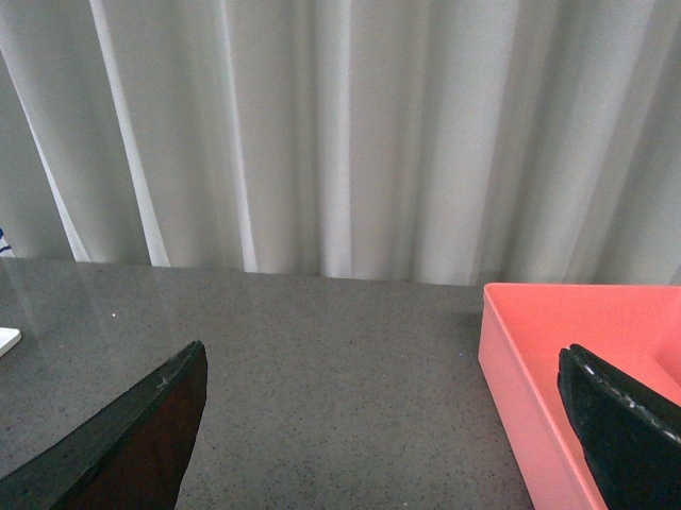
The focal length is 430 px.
Guess how far the pink bin near (532, 340) is from the lens. It's 52.4 centimeters away.
Could you work out the distance between the pink bin near (532, 340) and the surface at (206, 143)? My estimate is 54.2 centimeters.
quick q: the surface at (278, 215) under 30 centimeters from the cam? True or false? False
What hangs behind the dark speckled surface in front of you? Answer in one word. Curtain
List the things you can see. Pink bin, grey curtain, dark tabletop, gripper fingers, partial white object
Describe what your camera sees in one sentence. Two dark gripper fingers reach over a speckled dark grey surface with a pink bin on the right, a white object partly visible at the left edge, and a pale grey curtain behind.
Is distance camera to the surface at (175, 321) smaller than 30 centimeters? True or false? False
